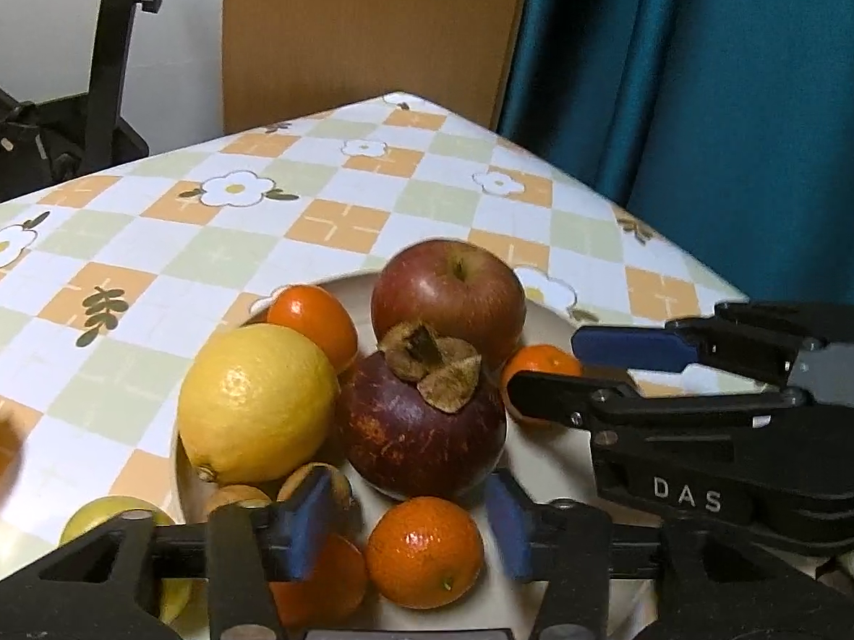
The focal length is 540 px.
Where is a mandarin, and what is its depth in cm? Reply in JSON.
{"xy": [424, 554], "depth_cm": 15.2}
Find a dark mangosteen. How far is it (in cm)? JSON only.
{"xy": [419, 427], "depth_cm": 16.9}
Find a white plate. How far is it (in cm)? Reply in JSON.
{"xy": [538, 460], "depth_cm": 22.4}
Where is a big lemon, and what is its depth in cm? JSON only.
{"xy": [256, 402], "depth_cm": 17.3}
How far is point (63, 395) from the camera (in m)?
0.221
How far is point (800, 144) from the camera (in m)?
0.302
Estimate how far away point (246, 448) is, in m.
0.170
